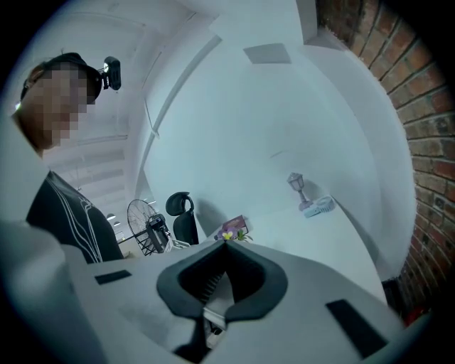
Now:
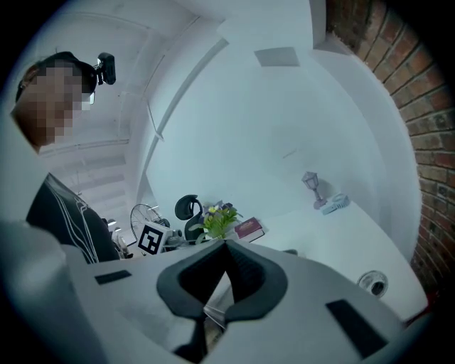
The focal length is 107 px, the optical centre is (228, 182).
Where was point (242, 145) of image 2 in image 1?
[231, 144]
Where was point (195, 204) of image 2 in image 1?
[187, 201]
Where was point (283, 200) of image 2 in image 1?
[269, 200]
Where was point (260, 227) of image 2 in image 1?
[244, 225]
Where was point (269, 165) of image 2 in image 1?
[256, 164]
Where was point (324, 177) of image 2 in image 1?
[311, 178]
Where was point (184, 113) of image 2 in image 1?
[178, 111]
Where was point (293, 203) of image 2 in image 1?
[280, 203]
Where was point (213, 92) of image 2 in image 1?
[205, 90]
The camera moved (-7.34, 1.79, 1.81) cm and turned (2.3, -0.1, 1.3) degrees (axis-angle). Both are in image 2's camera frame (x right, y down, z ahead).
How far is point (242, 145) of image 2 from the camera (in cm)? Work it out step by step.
In image 1: (231, 144)
Lens distortion: small
With the camera's turn undone = (231, 144) rotated by (-2.3, 0.1, -1.3) degrees = (230, 149)
Disparity in x = 230 - 242 = -12 px
Pixels from centre = 230 - 228 = 2 px
Depth = (focal length * move right - pixels from centre * move ahead) / disparity = (107 * (-7.34) - 2 * 1.81) / (-12) = (-785.38 - 3.62) / (-12) = -789 / (-12) = 65.8 cm
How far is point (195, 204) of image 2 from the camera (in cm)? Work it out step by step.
In image 1: (187, 201)
Lens distortion: small
With the camera's turn undone = (187, 201) rotated by (-2.3, 0.1, -1.3) degrees = (187, 206)
Disparity in x = 187 - 195 = -8 px, too small to triangulate
Depth ≈ 80.9 cm
